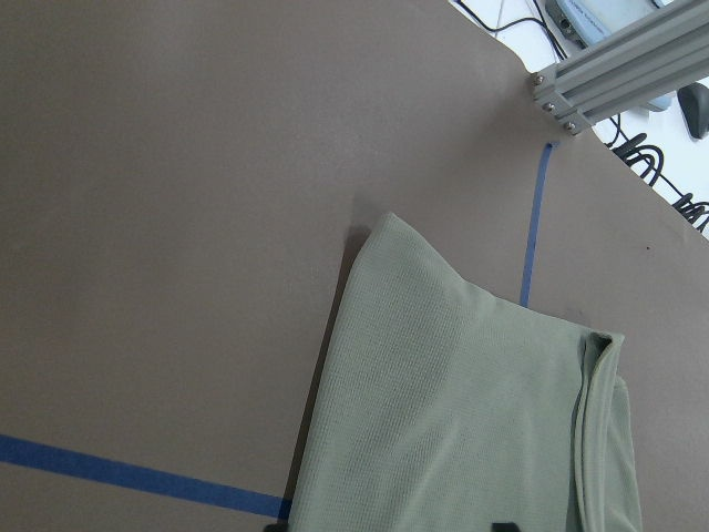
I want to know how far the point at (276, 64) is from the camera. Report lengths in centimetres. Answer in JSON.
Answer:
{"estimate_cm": 32.2}
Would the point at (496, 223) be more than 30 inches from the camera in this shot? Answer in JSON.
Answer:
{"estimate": false}
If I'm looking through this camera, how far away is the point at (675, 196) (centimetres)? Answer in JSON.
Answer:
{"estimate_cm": 75.3}
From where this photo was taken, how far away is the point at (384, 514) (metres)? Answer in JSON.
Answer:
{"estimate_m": 0.305}
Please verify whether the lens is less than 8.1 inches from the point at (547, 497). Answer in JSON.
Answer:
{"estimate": false}
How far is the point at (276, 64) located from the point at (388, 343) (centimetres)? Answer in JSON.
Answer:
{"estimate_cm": 18.9}
